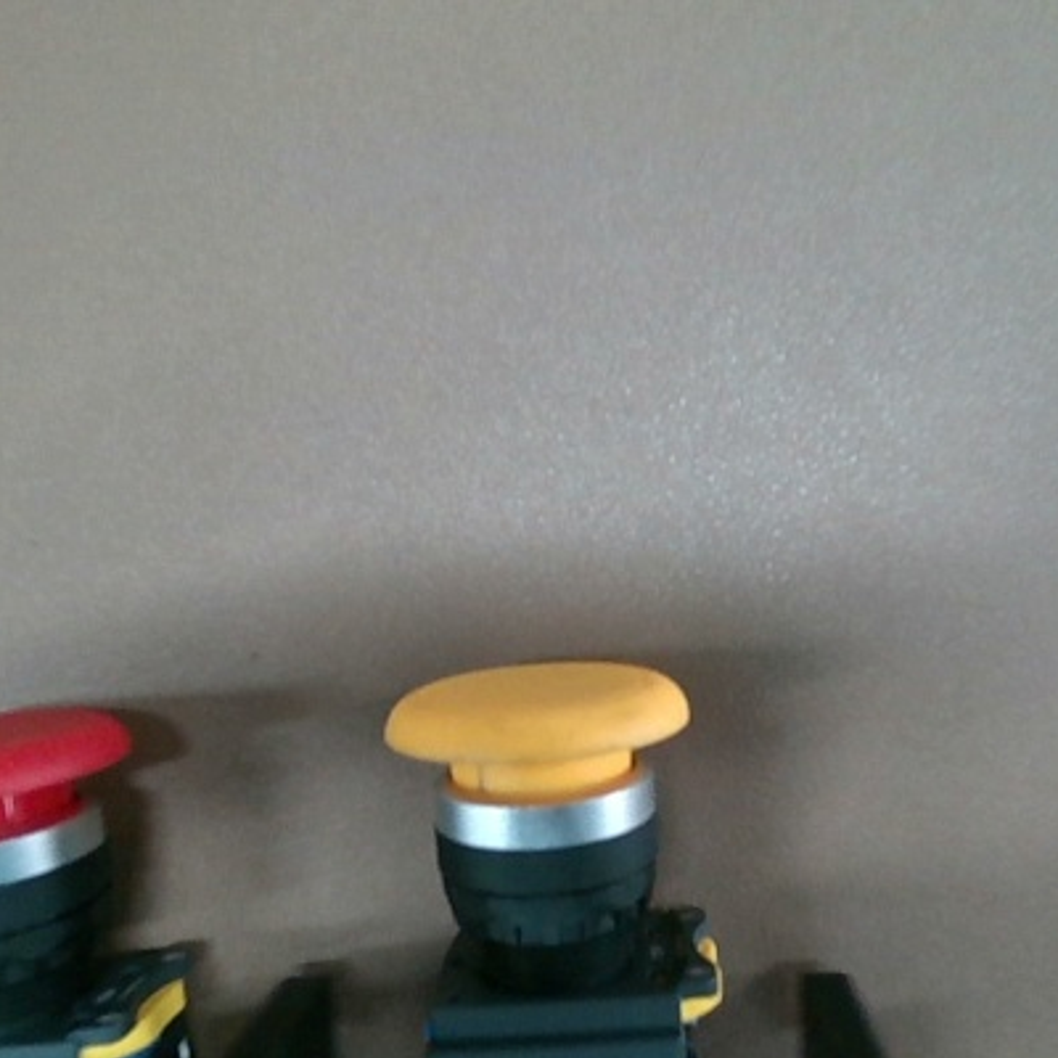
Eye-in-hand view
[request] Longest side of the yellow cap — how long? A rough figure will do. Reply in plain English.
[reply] 38 millimeters, roughly.
